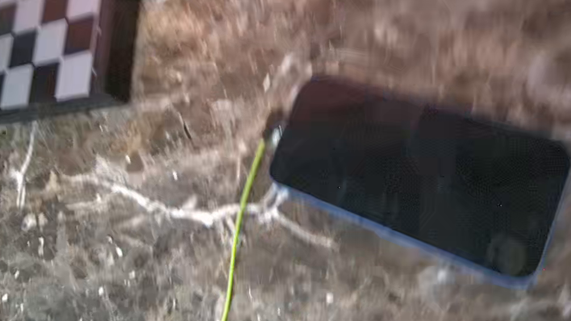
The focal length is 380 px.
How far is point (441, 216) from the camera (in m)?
0.194
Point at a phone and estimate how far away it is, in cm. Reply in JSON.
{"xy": [450, 182], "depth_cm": 19.6}
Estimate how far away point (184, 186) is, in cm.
26.7
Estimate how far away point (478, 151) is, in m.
0.194
